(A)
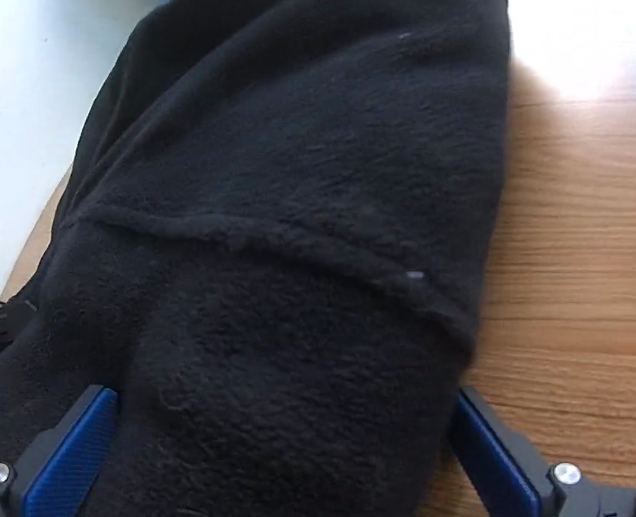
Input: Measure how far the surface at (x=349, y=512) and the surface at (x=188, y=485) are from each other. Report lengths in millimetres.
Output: They're about 36 mm apart.
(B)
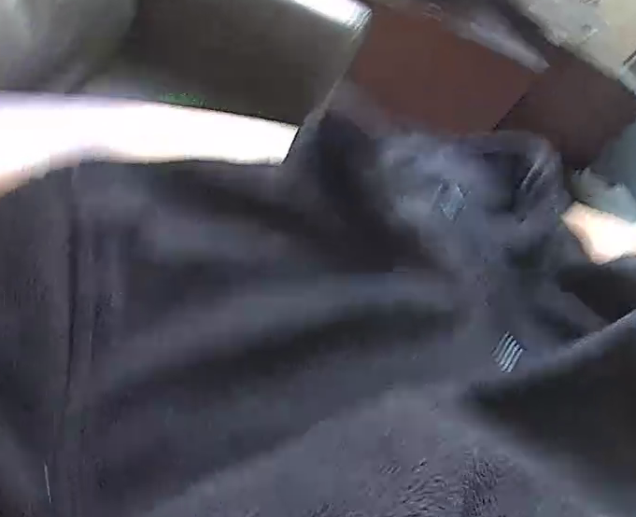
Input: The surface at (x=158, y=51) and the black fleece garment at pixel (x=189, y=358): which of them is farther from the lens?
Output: It would be the surface at (x=158, y=51).
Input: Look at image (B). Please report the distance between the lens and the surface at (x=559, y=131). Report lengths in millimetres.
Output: The camera is 1684 mm from the surface at (x=559, y=131).
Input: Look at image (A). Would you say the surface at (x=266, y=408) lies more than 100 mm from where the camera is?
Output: No
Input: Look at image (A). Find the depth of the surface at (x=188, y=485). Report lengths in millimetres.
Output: I'd estimate 72 mm.
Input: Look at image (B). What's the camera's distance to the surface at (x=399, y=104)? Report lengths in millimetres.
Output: Maybe 1382 mm.
